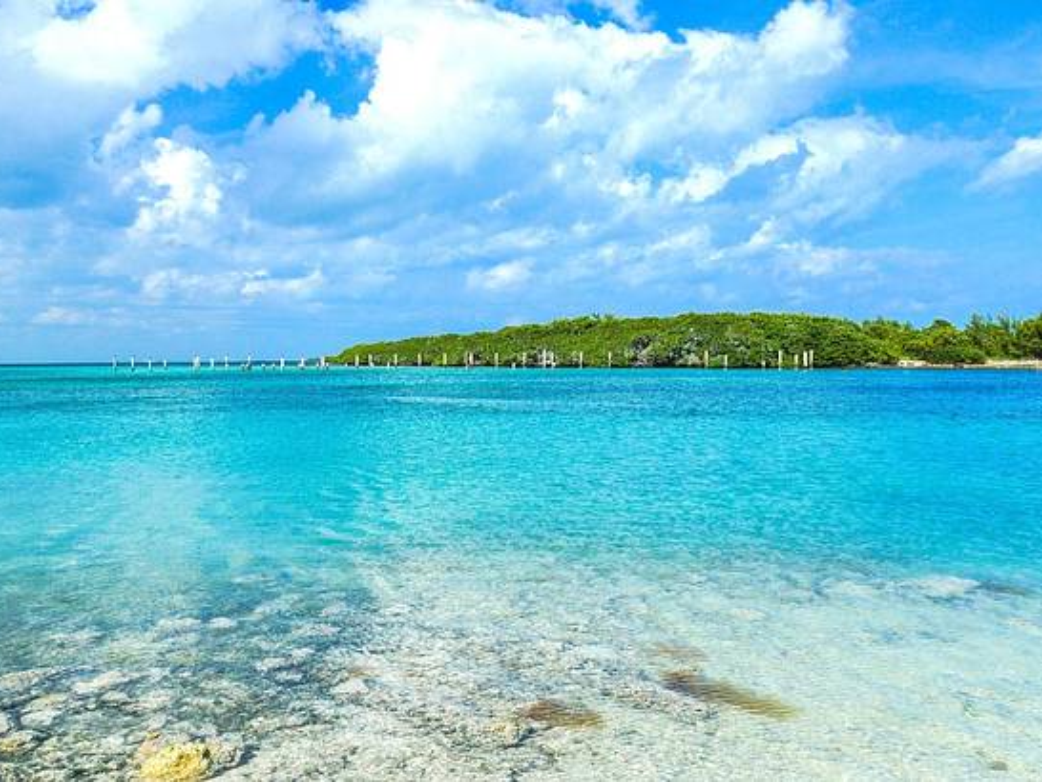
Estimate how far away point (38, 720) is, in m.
6.99
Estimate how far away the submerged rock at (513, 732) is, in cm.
678.5
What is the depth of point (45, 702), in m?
7.32
